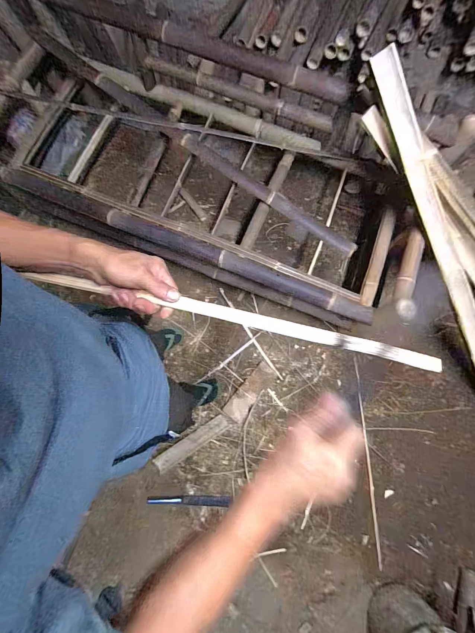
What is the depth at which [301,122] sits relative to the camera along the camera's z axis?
1150 millimetres

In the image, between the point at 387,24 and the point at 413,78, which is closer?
the point at 387,24

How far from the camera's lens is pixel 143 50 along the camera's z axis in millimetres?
1107

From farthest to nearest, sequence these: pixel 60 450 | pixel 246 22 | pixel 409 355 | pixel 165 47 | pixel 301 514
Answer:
pixel 246 22 > pixel 301 514 > pixel 165 47 > pixel 409 355 > pixel 60 450

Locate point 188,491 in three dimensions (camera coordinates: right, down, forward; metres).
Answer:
(-0.218, 0.776, 1.280)

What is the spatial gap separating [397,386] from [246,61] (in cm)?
148.1

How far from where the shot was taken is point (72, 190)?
114.5 centimetres

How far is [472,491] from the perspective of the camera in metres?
1.280

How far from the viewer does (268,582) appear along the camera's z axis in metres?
1.213

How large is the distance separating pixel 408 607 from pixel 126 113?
2205 millimetres

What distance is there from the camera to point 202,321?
4.659ft

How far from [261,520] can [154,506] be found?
48.1 cm

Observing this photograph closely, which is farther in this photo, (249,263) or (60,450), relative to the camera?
(249,263)

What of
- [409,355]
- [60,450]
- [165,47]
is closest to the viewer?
[60,450]

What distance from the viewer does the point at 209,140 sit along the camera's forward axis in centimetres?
121.1

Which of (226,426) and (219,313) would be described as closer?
(219,313)

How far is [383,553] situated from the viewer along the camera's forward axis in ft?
4.178

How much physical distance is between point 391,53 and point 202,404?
1.380 meters

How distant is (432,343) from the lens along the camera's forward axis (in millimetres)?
1392

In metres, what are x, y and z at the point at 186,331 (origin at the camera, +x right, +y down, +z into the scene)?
(-0.249, 0.076, 1.421)

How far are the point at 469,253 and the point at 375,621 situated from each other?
4.903ft

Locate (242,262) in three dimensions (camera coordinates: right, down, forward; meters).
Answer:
(0.018, -0.211, 1.127)

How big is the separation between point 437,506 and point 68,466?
1591mm
